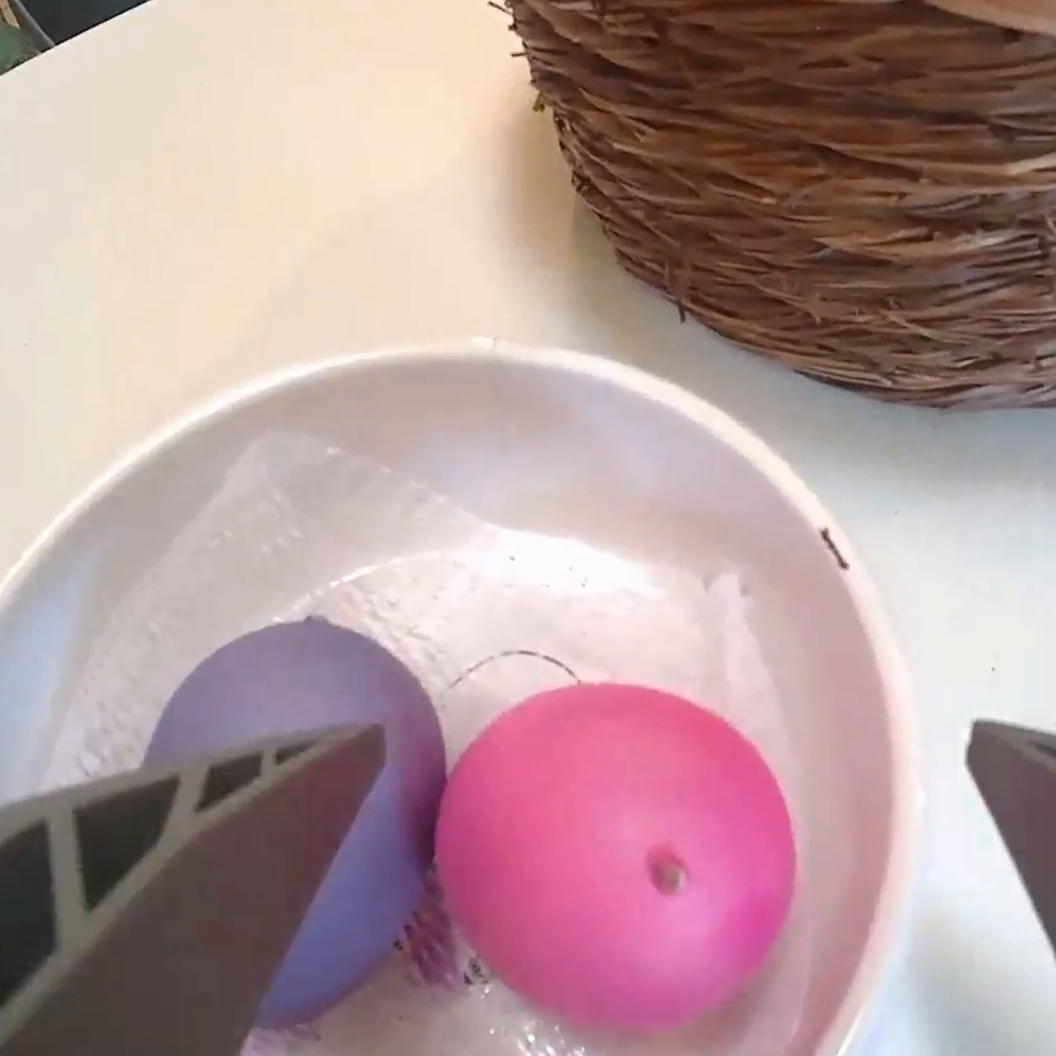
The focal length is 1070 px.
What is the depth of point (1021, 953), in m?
0.168
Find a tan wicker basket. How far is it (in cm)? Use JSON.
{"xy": [965, 102], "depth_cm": 15.9}
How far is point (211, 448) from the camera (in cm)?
17.0
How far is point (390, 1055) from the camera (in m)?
0.150
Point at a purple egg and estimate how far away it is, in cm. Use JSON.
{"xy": [305, 675], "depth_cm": 13.7}
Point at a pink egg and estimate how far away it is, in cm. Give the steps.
Location: (611, 820)
Opposite edges: (437, 858), (795, 858)
Span in pixels = 795 - 437 = 358 px
Actual span: about 4.2 cm
Depth = focal length * actual span / span in pixels = 1070 * 4.2 / 358 = 12.6 cm
